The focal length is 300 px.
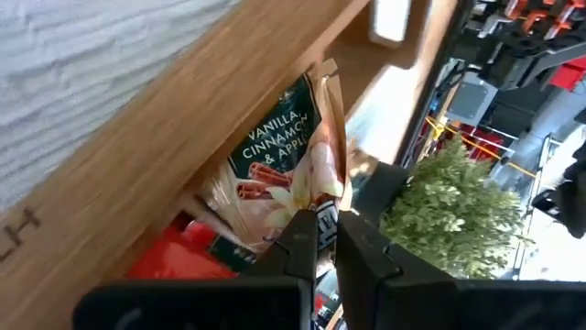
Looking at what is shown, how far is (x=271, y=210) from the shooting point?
11.3 centimetres

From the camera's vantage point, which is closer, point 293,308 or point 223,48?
point 293,308

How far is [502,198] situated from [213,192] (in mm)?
322

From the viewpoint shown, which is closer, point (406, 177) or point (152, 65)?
point (152, 65)

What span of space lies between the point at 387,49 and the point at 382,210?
186 mm

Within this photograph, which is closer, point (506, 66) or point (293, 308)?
point (293, 308)

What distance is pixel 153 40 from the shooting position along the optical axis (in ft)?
0.371

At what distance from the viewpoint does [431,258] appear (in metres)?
0.296

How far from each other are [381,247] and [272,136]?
0.204ft

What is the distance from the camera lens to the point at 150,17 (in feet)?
0.355

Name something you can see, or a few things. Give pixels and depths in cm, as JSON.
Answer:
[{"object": "pale green tea sachet", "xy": [285, 170], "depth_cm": 11.6}]

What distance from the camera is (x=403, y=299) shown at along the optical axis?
49 millimetres

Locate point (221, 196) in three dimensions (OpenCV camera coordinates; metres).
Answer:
(-0.028, 0.011, 0.113)

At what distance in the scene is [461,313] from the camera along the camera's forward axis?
0.036 m

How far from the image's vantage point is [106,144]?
10.8cm

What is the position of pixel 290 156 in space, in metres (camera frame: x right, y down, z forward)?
(-0.001, -0.004, 0.116)

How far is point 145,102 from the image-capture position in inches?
4.54

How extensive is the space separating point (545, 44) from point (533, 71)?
0.144ft
